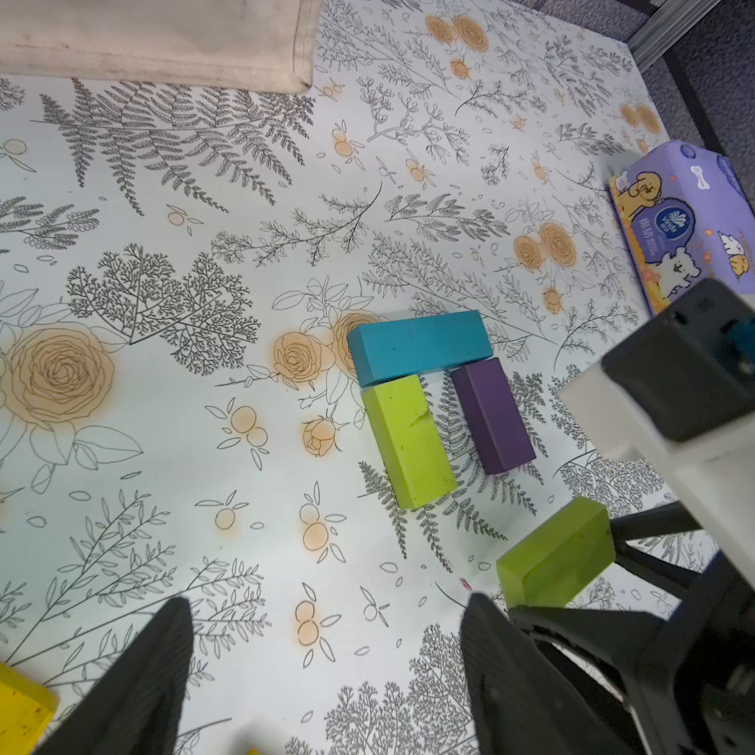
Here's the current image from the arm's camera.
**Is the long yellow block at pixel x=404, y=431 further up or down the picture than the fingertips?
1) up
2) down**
1

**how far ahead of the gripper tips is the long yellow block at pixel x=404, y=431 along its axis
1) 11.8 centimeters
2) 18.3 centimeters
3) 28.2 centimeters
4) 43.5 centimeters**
1

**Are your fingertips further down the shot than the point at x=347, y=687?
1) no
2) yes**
1

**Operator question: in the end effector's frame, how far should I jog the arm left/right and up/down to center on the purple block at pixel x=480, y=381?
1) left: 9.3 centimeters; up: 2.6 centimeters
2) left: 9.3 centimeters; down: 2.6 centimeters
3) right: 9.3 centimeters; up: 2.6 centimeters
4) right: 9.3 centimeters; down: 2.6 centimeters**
4

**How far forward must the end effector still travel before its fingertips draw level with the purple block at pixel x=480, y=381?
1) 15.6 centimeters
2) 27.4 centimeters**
1

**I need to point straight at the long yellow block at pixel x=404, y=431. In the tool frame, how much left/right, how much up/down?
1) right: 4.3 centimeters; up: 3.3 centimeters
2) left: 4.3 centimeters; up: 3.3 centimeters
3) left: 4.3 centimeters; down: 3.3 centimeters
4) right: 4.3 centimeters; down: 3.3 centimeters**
4

